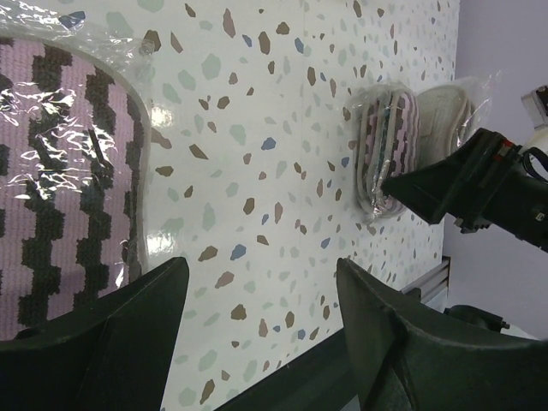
Question: Point column 87, row 84 or point column 437, row 248, farther from camera? Answer in a sentence.
Answer: Point column 437, row 248 is further away.

Question: Which one's nearer, point column 32, row 337 or point column 205, row 20? Answer in a sentence.
Answer: Point column 32, row 337 is nearer.

Question: Of the two, point column 347, row 95 and point column 199, row 312, which one is farther back? Tell me briefly.
Answer: Farther: point column 347, row 95

Question: How far into the scene is point column 69, row 248, counting from the camera, in m? Roughly is fine. Answer in a sentence.
Answer: That's 0.15 m.

Question: Between point column 205, row 20 and point column 87, row 84, how far is it, in m? Roughly is fine. Answer in a sentence.
Answer: They're about 0.14 m apart.

